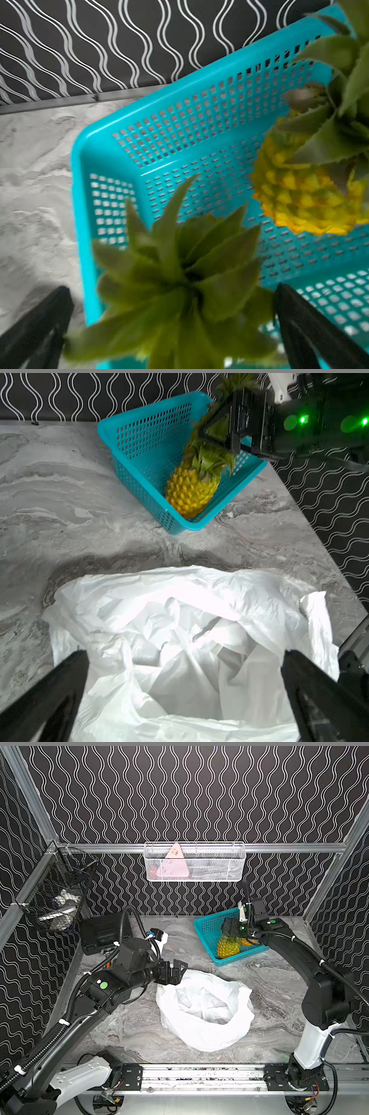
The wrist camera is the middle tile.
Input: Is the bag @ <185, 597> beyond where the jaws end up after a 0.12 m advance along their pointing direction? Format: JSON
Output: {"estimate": true}
